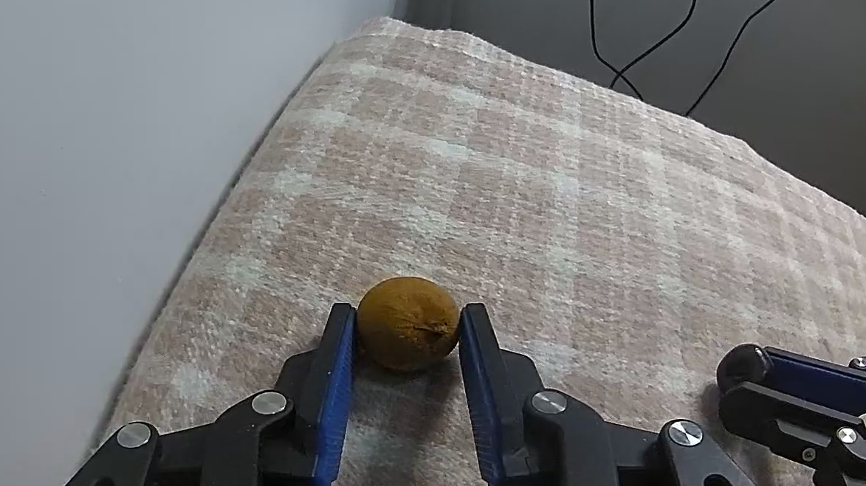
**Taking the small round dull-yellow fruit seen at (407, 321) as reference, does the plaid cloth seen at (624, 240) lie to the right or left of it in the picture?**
right

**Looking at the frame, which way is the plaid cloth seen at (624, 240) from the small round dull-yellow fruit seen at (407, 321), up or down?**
up

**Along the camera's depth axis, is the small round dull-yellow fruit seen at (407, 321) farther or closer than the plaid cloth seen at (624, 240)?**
closer

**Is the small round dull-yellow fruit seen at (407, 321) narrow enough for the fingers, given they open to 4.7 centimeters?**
yep

